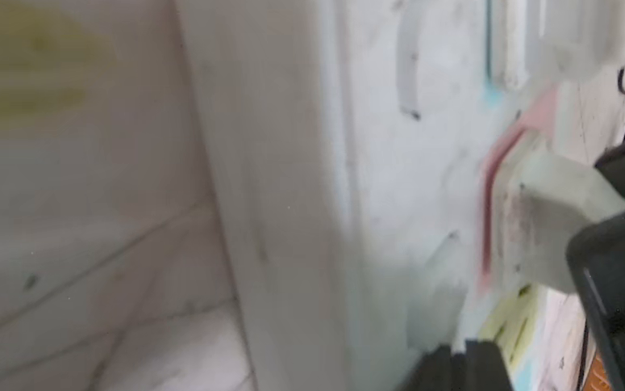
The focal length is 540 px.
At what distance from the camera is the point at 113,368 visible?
3.63 inches

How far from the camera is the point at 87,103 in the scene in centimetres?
7.3

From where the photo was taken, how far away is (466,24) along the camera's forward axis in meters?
0.074

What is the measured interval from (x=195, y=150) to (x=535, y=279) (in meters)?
0.078

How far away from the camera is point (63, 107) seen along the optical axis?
0.072 m

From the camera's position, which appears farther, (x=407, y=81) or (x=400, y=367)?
(x=400, y=367)

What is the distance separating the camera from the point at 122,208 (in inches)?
3.26

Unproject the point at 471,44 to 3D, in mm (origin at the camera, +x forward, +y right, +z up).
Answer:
(78, 24, 21)

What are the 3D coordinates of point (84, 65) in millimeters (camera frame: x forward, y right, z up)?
(71, -25, 15)

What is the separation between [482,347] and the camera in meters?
0.092

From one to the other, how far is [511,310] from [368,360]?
52 mm

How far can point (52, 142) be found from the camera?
0.238 ft

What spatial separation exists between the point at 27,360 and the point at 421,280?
0.051 meters

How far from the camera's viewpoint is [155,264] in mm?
91

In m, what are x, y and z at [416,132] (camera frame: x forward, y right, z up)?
(0.076, 0.014, 0.008)

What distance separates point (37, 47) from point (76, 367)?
4.1 cm

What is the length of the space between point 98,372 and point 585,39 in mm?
83

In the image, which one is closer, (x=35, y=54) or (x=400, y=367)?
(x=35, y=54)

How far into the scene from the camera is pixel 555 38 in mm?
80

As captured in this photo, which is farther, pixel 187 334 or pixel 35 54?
pixel 187 334
